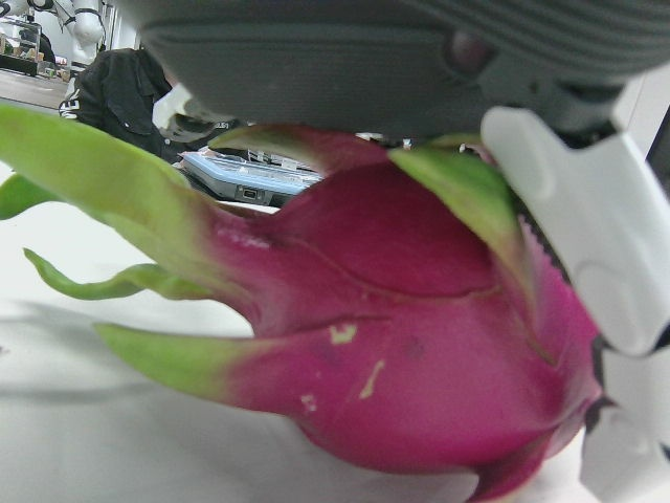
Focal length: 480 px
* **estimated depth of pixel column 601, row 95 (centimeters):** 7.2
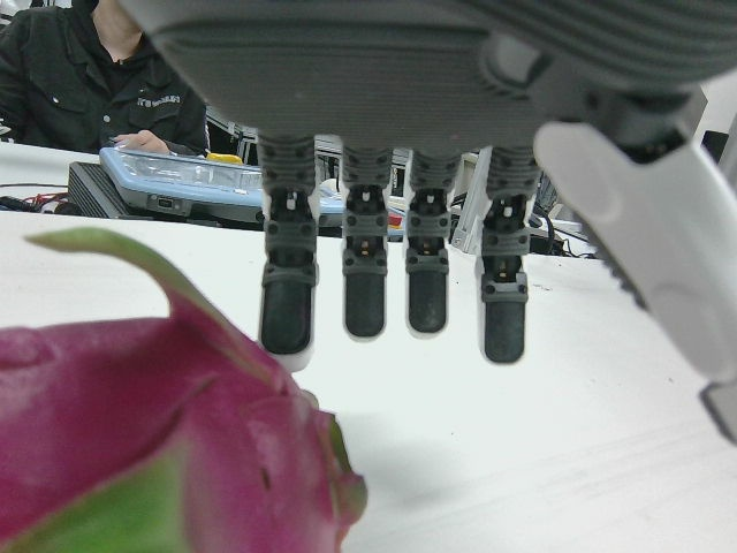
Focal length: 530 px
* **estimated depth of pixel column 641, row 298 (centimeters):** 8.1
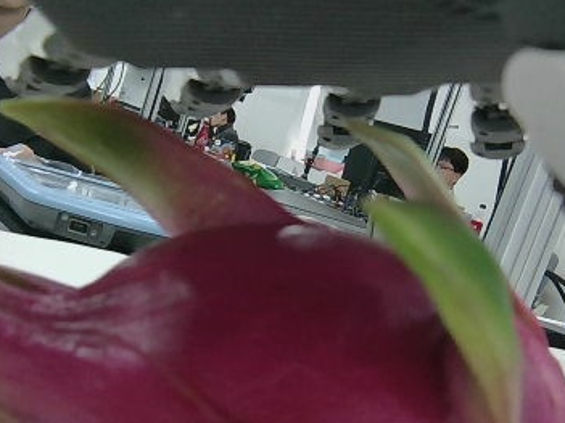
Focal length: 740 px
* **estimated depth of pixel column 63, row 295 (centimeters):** 12.8
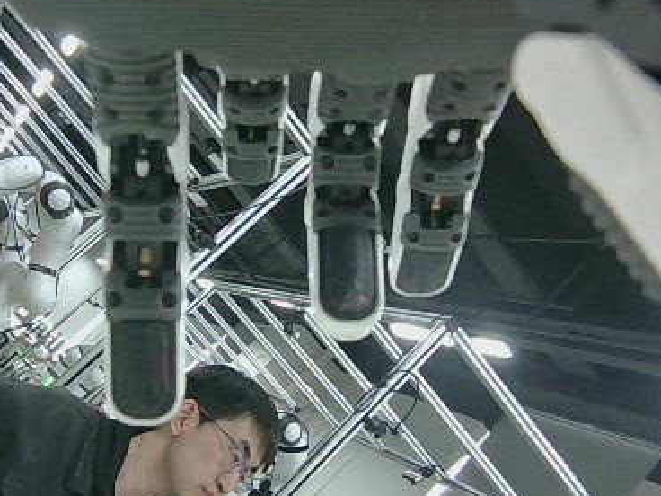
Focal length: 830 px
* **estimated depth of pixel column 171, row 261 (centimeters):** 17.2
